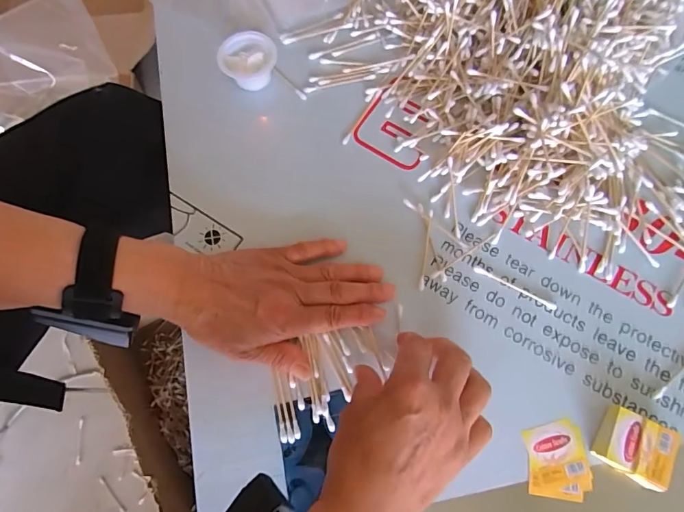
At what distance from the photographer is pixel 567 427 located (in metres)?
0.327

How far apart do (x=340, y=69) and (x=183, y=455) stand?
61.9 centimetres

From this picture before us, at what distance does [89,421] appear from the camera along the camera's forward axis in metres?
0.744

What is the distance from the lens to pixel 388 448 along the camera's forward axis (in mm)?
240

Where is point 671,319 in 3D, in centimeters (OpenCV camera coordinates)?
(27.2, 5.2, 35.3)

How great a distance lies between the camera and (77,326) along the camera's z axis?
321 mm

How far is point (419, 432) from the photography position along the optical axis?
0.817ft

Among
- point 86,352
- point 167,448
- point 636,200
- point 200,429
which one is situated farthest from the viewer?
point 86,352

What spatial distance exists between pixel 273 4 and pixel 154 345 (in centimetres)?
58.8

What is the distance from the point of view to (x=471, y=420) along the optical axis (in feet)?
0.906

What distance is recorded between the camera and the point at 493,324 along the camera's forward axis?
0.352 m

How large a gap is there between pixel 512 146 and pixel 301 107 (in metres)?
0.199

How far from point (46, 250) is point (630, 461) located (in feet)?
1.383

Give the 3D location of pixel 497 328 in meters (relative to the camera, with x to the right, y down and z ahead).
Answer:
(0.128, 0.060, 0.351)

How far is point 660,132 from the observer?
0.399 m

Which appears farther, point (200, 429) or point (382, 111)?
point (382, 111)

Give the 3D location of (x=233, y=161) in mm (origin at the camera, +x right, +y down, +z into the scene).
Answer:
(-102, -89, 402)

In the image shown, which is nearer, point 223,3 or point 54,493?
point 223,3

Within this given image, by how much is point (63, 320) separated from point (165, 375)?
45.3cm

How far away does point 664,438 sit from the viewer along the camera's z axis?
307 millimetres

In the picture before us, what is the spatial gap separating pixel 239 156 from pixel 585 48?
307 millimetres

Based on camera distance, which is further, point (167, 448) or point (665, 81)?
point (167, 448)

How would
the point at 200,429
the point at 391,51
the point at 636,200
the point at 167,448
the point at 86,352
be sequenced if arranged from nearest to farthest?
the point at 200,429 → the point at 636,200 → the point at 391,51 → the point at 167,448 → the point at 86,352
